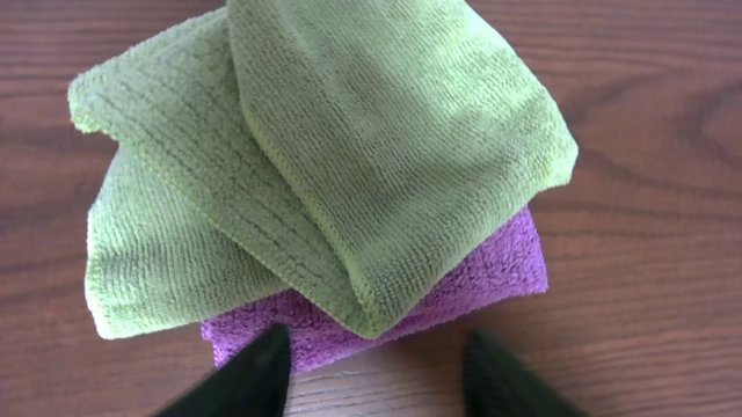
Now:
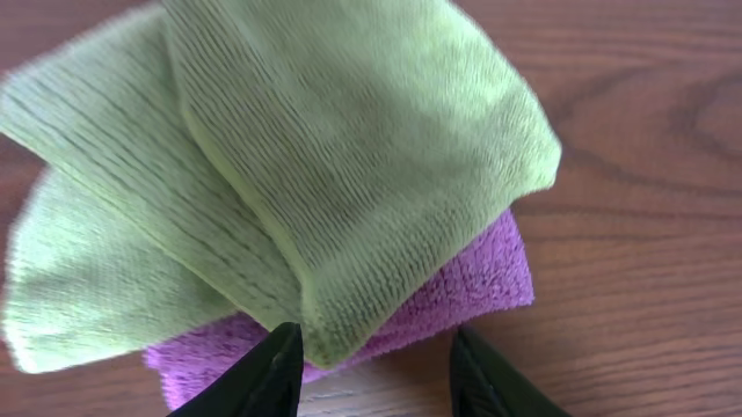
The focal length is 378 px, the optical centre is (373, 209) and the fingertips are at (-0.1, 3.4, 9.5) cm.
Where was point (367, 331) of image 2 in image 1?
[409, 304]
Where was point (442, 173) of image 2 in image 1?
[472, 168]
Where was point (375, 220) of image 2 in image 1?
[411, 209]
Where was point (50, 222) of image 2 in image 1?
[120, 206]
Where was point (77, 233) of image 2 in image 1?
[143, 216]
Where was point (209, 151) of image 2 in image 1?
[265, 145]
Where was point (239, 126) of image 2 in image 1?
[293, 124]
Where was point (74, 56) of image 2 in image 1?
[150, 59]
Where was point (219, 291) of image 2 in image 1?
[271, 270]
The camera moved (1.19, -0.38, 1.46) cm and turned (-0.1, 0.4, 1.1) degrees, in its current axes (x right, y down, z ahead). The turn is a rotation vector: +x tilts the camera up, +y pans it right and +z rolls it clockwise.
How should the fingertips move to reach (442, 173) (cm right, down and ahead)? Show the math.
Match in image 1: (472, 168)
Lens distortion: small
Corrected for the turn = (472, 168) rotated by (0.1, -0.4, -1.1) degrees = (468, 166)
Parallax in x = 468 - 442 = 26 px
Pixels from centre = 468 - 373 = 95 px
Depth = (focal length · move right - pixels from centre · move ahead) / parallax = (378 · 1.19 - 95 · 1.46) / 26 = (449.82 - 138.7) / 26 = 311.12 / 26 = 12.0 cm
Right of the camera = (x - centre x) · depth / focal length = (442 - 373) · 12.0 / 378 = 2.2 cm
Down from the camera = (y - centre y) · depth / focal length = (173 - 209) · 12.0 / 378 = -1.1 cm
From the fingertips = (right, down, depth) - fingertips = (2.2, -1.1, 12.0) - (-0.1, 3.4, 9.5) = (2.3, -4.5, 2.5) cm
Between the fingers? no
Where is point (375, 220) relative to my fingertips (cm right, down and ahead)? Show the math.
Match in image 1: (411, 209)
Lens distortion: small
Corrected for the turn = (411, 209) rotated by (0.1, -0.4, -1.1) degrees = (408, 208)
Parallax in x = 408 - 375 = 33 px
Pixels from centre = 408 - 373 = 35 px
Depth = (focal length · move right - pixels from centre · move ahead) / parallax = (378 · 1.19 - 35 · 1.46) / 33 = (449.82 - 51.1) / 33 = 398.72 / 33 = 12.1 cm
Right of the camera = (x - centre x) · depth / focal length = (375 - 373) · 12.1 / 378 = 0.1 cm
Down from the camera = (y - centre y) · depth / focal length = (220 - 209) · 12.1 / 378 = 0.4 cm
From the fingertips = (right, down, depth) - fingertips = (0.1, 0.4, 12.1) - (-0.1, 3.4, 9.5) = (0.2, -3.0, 2.6) cm
Between the fingers? no
